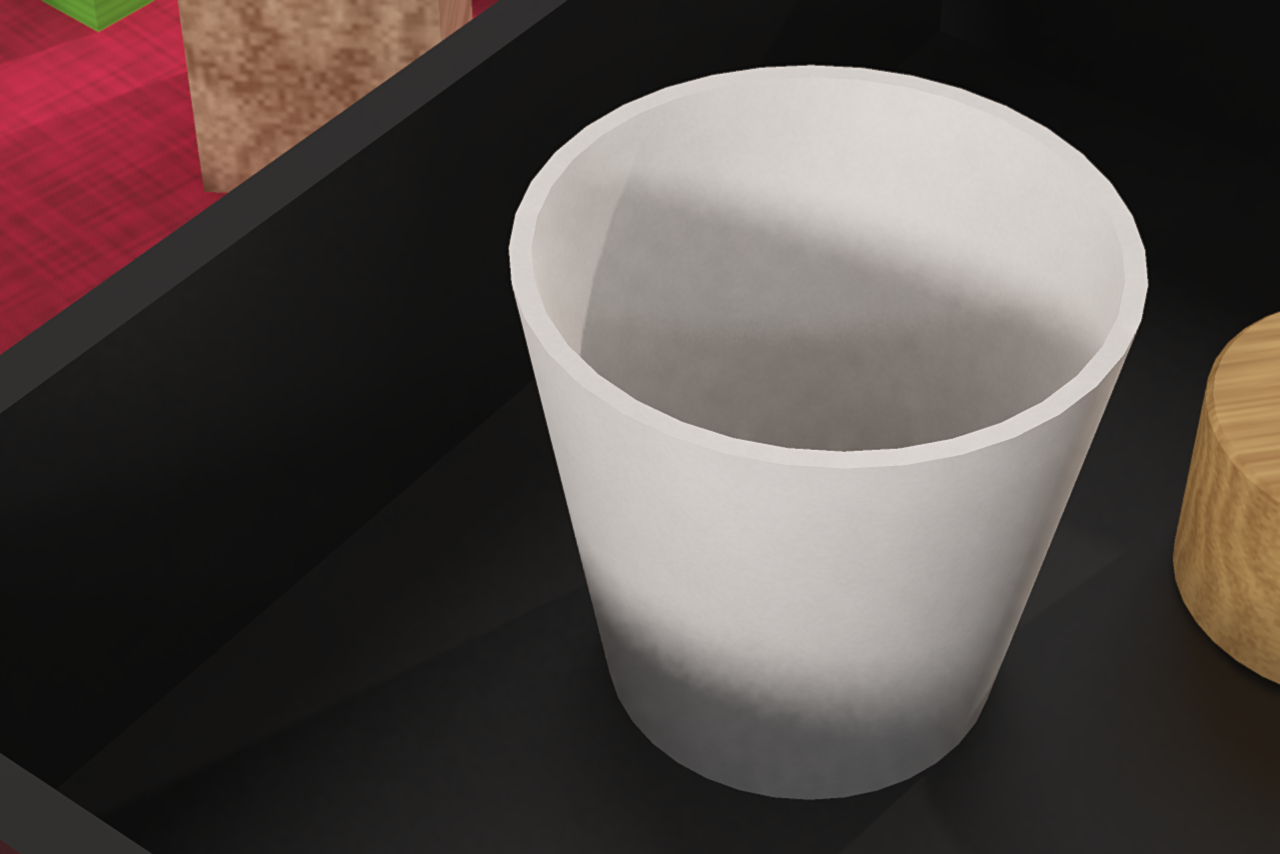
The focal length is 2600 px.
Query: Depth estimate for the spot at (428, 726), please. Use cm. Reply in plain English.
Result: 39 cm from the camera.
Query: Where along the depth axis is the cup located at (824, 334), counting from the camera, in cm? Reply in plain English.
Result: Roughly 40 cm.
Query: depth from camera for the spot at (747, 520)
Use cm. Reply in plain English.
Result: I'd estimate 33 cm.
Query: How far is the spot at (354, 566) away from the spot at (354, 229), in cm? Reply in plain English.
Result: It's about 6 cm.
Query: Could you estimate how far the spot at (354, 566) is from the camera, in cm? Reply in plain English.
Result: Roughly 42 cm from the viewpoint.
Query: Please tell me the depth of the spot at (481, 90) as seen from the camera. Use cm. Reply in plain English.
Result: The depth is 40 cm.
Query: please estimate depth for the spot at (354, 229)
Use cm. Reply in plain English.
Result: 39 cm.
